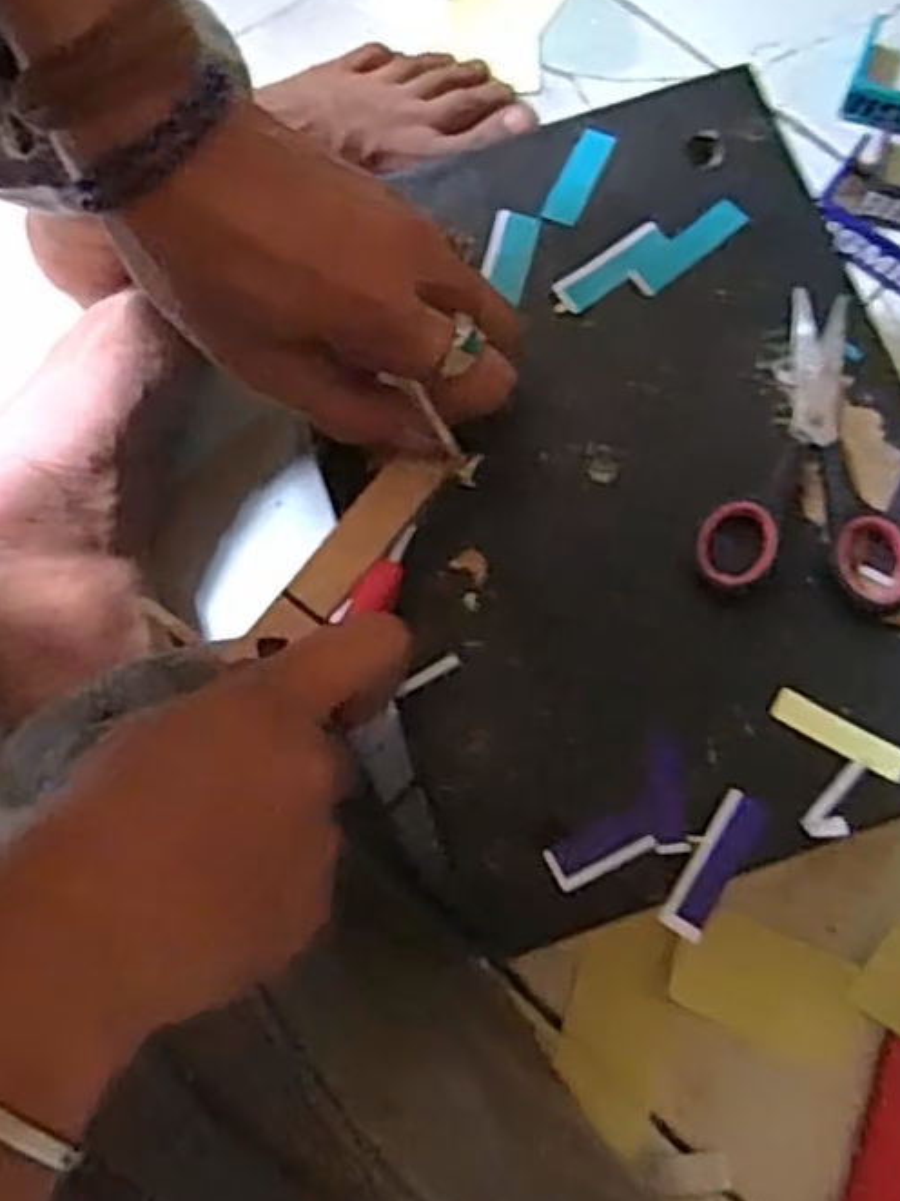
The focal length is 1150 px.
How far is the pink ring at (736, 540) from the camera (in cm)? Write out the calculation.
Endpoints: (736, 500), (736, 591)
True span: about 3.0 cm
Span in pixels = 591 - 500 = 91 px
Distance from the camera = focal length * true span / span in pixels = 1150 * 3.0 / 91 = 37.9 cm
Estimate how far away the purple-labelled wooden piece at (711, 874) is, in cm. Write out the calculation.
Endpoints: (752, 798), (671, 931)
True span: about 4.9 cm
Span in pixels = sqrt((752 - 671)^2 + (931 - 798)^2) = 156 px
Distance from the camera = focal length * true span / span in pixels = 1150 * 4.9 / 156 = 36.1 cm
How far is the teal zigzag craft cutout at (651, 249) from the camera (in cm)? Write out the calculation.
Endpoints: (566, 314), (733, 202)
True span: about 7.3 cm
Span in pixels = sqrt((733 - 566)^2 + (314 - 202)^2) = 201 px
Distance from the camera = focal length * true span / span in pixels = 1150 * 7.3 / 201 = 41.8 cm
